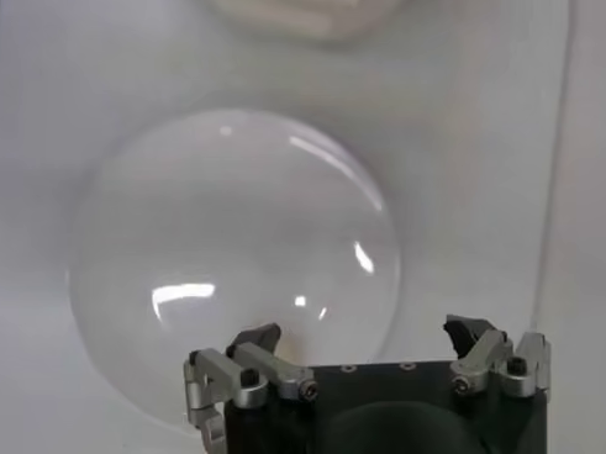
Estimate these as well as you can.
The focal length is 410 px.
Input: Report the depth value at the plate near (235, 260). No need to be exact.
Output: Approx. 40 cm.
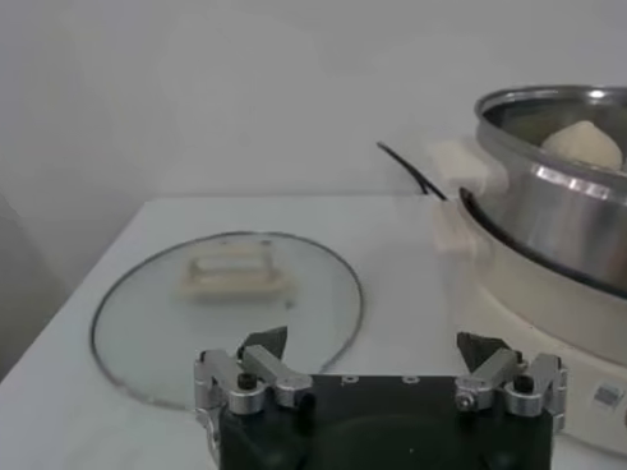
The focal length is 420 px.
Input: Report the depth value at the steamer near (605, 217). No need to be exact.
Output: Approx. 22 cm.
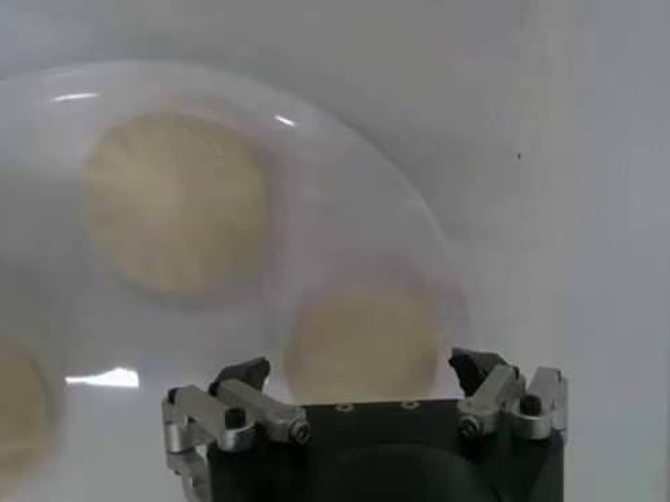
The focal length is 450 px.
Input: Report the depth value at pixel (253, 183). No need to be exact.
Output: Approx. 22 cm.
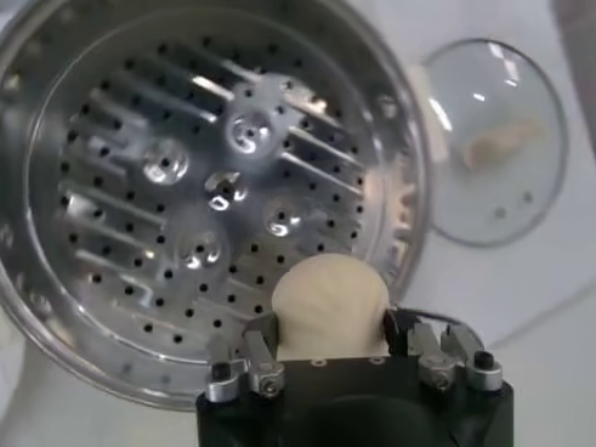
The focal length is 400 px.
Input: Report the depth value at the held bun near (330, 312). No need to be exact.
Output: Approx. 21 cm.
